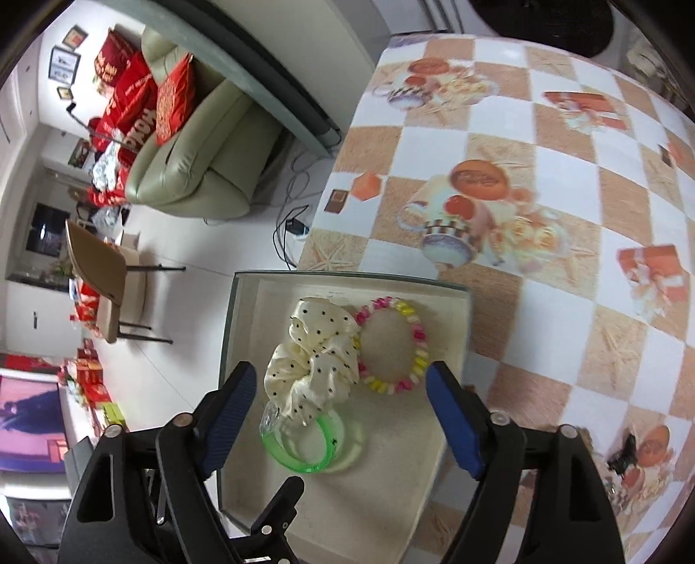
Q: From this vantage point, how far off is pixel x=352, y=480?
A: around 0.195 meters
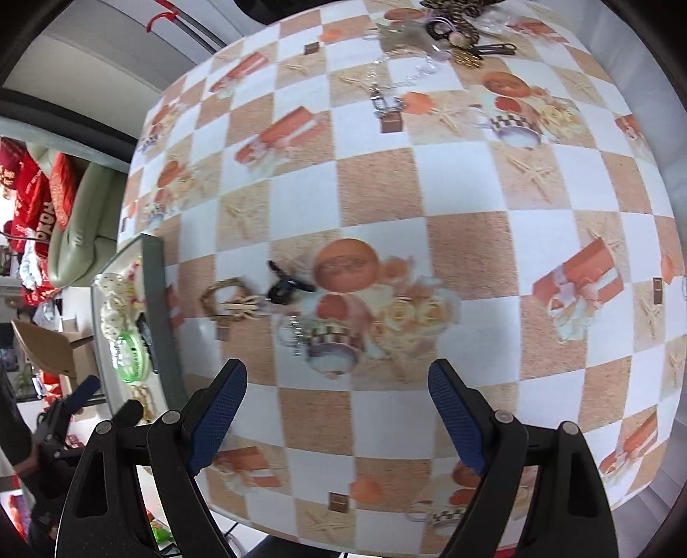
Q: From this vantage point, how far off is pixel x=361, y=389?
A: around 0.195 meters
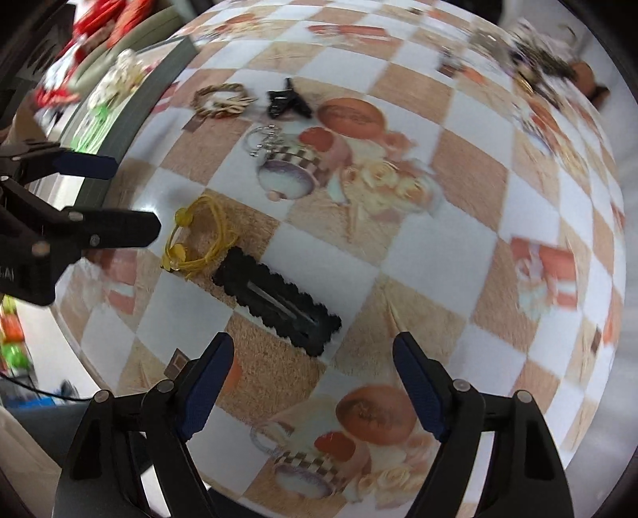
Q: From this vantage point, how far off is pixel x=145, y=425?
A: around 0.049 meters
